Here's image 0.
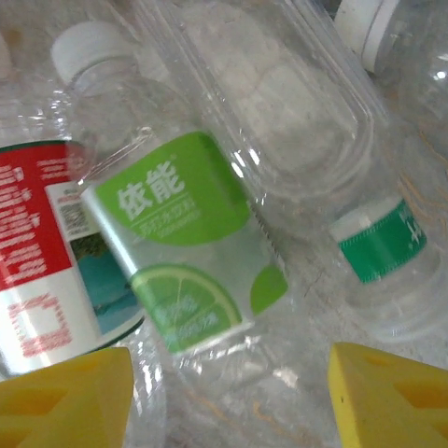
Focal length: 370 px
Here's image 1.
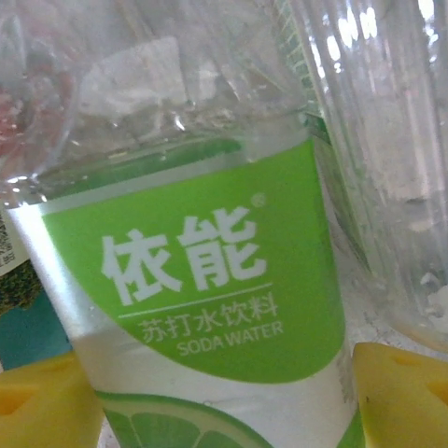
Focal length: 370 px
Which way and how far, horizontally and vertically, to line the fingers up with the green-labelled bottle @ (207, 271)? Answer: 4 mm left and 41 mm up.
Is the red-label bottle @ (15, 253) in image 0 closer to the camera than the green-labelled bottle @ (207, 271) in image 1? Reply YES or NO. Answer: NO.
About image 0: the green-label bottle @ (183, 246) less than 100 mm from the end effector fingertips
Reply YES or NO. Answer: YES.
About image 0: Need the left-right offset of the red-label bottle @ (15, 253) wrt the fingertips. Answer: 84 mm left.
